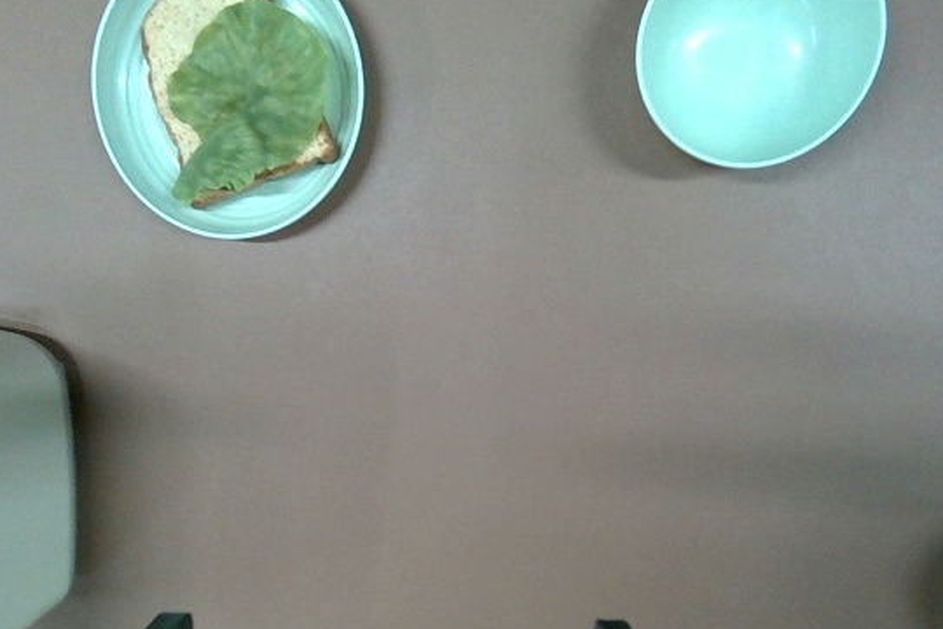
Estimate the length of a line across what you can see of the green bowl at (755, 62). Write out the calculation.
Actual span: about 13.3 cm
Edges: (636, 70), (877, 70)
Span in the image = 877 - 636 = 241 px
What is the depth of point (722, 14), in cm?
41.8
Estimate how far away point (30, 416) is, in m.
0.506
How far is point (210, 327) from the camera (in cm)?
53.1
